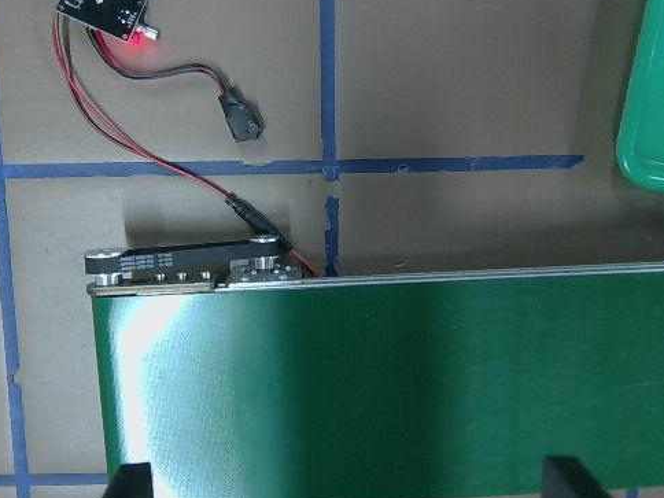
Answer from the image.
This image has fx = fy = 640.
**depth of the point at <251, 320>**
I'd estimate 0.400 meters.

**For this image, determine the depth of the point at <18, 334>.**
That's 0.463 meters.

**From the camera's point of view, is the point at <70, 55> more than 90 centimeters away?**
No

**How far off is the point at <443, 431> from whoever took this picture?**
Roughly 0.422 meters from the viewpoint.

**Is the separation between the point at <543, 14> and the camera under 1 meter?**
Yes

